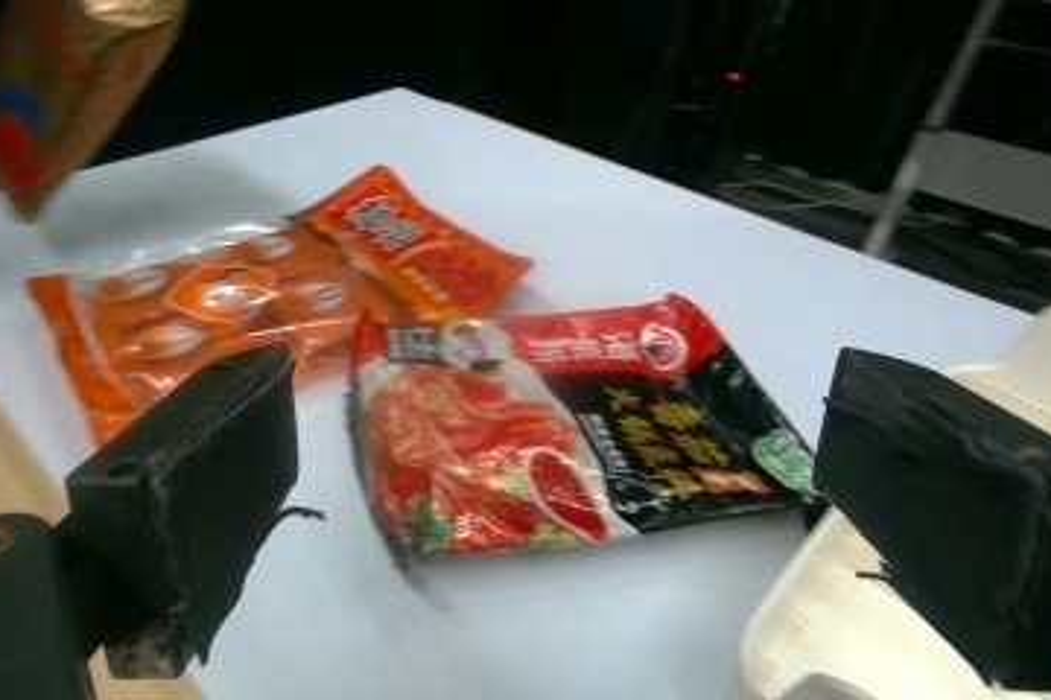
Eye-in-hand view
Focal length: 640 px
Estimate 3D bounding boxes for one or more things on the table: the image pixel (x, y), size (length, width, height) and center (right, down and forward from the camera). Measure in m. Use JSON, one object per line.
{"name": "red black food packet", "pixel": [515, 433], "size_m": [0.191, 0.134, 0.034], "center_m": [0.019, 0.035, 0.303]}

